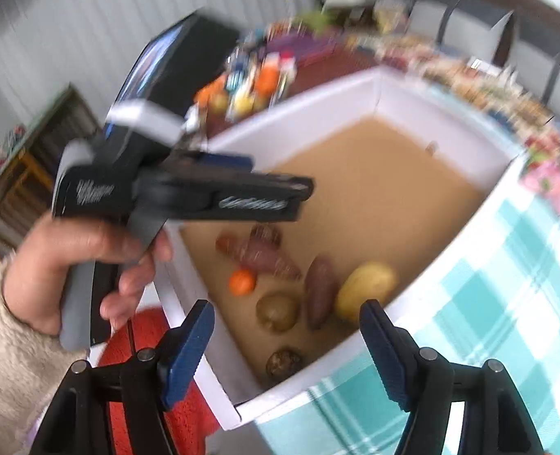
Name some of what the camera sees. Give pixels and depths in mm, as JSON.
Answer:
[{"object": "yellow potato", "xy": [367, 290], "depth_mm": 224}, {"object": "dark round fruit", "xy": [284, 362], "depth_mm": 236}]

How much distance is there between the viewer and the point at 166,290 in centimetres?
22.2

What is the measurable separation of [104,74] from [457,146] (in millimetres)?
2889

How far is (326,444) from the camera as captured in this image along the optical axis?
0.195m

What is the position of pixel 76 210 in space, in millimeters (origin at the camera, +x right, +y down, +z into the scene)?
(-83, -8, 78)

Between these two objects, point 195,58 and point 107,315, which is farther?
point 107,315

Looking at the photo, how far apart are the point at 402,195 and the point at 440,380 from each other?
0.328 metres

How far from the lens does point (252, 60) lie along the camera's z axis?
2.367 ft

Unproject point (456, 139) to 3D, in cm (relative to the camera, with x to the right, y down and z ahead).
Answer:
(29.0, -15.0, 32.3)

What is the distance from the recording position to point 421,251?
0.290 meters

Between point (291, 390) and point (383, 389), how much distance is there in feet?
0.436

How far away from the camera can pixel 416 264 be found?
0.927ft

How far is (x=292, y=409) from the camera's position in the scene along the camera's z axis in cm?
22.6

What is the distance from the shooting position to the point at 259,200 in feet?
0.418

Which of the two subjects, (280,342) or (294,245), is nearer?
(280,342)

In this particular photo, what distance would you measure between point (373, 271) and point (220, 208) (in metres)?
0.173

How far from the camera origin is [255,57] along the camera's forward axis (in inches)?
28.58

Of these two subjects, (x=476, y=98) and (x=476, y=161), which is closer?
(x=476, y=161)
